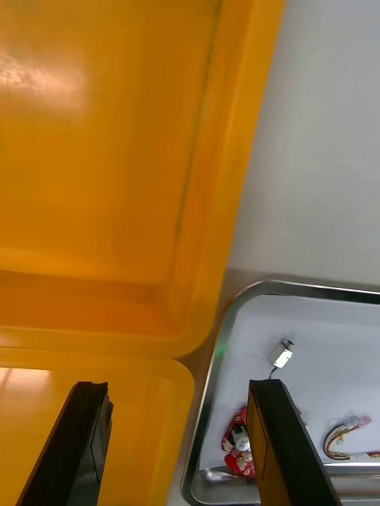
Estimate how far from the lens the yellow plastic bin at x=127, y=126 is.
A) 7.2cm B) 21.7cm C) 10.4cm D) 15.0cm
B
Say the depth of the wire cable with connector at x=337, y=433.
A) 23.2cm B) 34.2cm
B
